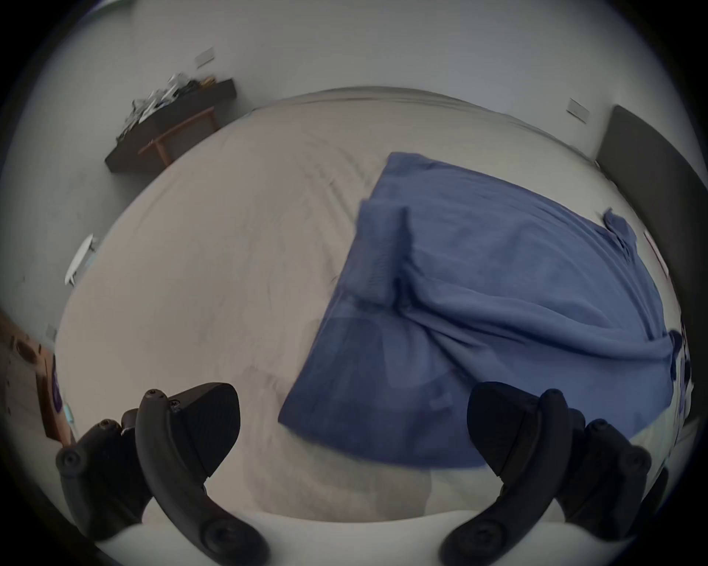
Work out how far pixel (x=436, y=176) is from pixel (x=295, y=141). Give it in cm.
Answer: 27.9cm.
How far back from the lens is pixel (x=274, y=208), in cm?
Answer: 21.8cm.
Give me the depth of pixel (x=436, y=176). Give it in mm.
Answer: 241mm.
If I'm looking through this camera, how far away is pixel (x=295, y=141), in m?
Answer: 0.340m.
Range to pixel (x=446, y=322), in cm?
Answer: 13.6cm.
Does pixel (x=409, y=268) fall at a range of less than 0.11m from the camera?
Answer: No.
